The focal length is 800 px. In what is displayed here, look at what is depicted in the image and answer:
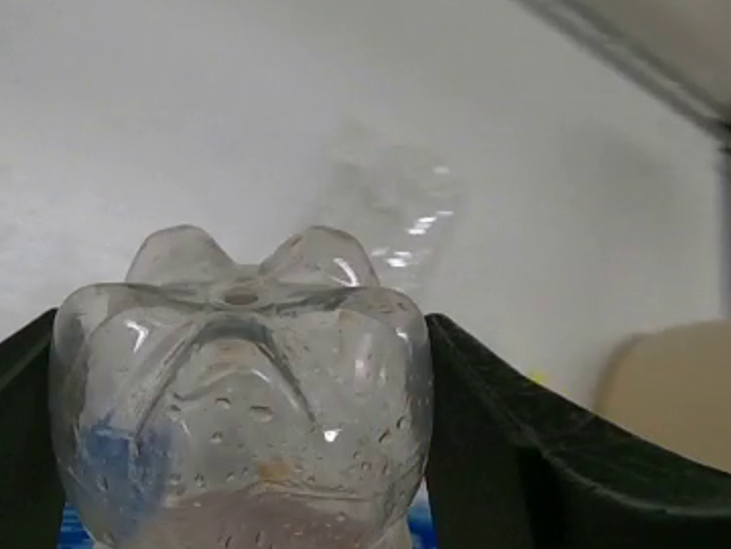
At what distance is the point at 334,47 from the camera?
51.4 centimetres

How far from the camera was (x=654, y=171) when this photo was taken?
772mm

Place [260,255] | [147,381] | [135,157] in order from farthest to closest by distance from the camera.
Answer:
[260,255] > [135,157] > [147,381]

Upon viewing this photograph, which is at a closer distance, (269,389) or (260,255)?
(269,389)

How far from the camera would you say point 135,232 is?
1.325 feet

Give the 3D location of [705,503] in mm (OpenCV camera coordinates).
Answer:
(25, 17, 63)

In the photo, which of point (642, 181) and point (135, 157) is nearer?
point (135, 157)

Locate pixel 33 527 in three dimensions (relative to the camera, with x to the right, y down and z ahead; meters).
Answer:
(-0.049, 0.037, 0.114)

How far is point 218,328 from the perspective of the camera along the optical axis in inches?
4.71

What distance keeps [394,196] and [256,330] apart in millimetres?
419

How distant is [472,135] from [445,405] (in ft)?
1.627

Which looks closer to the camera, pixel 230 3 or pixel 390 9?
pixel 230 3

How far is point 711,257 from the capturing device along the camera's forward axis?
824 mm

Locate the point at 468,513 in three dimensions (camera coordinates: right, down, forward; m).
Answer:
(0.013, 0.032, 0.110)

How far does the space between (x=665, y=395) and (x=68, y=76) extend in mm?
479

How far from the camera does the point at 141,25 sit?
42.1 cm

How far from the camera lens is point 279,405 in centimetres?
12.0

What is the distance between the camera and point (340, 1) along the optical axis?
524 millimetres

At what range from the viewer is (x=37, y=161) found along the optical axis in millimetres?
373

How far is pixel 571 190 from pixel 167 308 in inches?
23.27

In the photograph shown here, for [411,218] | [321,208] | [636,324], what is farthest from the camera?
[636,324]

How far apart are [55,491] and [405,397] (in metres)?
0.058

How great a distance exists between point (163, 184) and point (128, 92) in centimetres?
5.2
